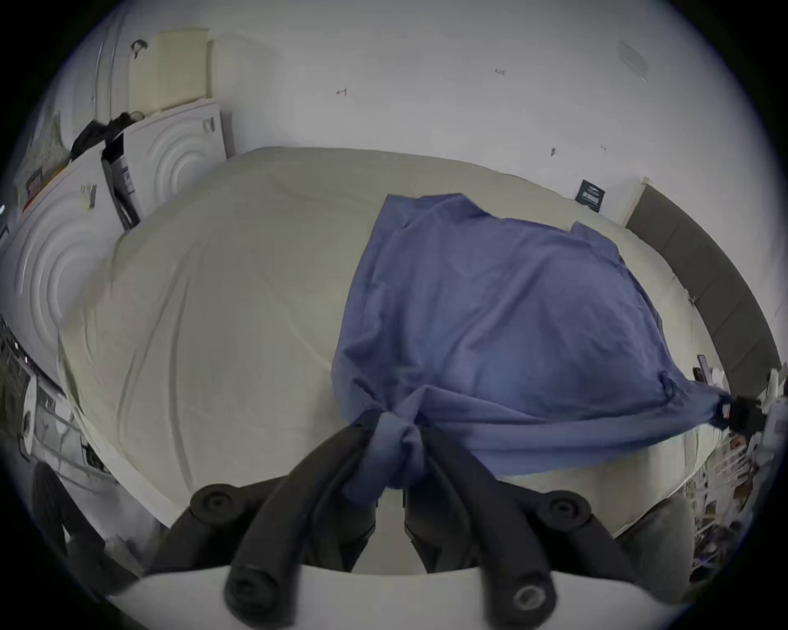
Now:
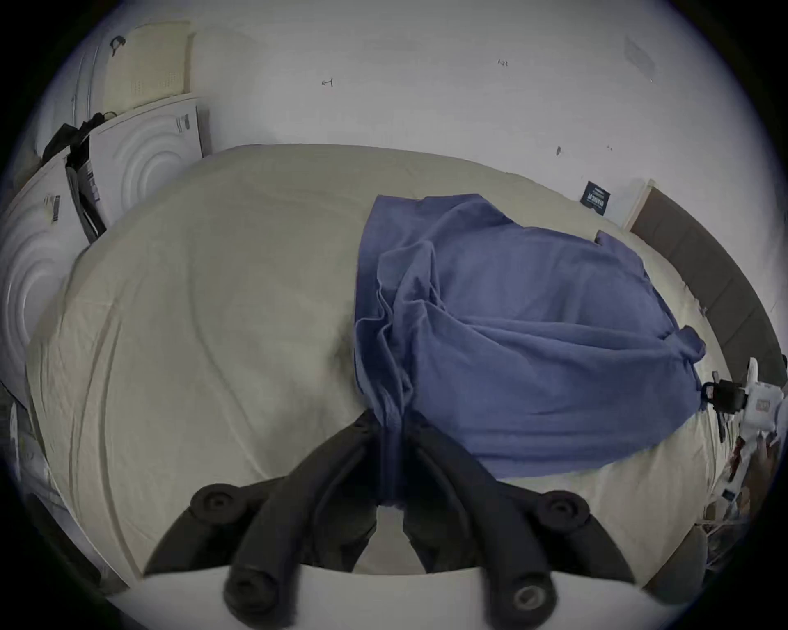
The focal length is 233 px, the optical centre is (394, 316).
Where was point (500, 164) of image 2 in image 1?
[496, 164]
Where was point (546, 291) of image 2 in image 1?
[505, 260]
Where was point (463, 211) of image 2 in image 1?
[448, 206]
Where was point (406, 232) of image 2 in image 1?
[403, 220]
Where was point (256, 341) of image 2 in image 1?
[305, 281]
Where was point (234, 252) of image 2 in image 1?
[282, 231]
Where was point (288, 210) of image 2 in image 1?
[317, 204]
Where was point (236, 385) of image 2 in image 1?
[292, 303]
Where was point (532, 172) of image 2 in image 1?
[527, 171]
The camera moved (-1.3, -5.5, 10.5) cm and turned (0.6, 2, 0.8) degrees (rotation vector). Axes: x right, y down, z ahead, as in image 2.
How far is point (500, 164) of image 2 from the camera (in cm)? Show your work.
Match in image 1: (496, 164)
Lens distortion: too large to triangulate
Depth by eye ≈ 76.7 cm
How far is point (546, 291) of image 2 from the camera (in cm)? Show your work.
Match in image 1: (505, 260)
Lens distortion: too large to triangulate
Depth by eye ≈ 22.1 cm
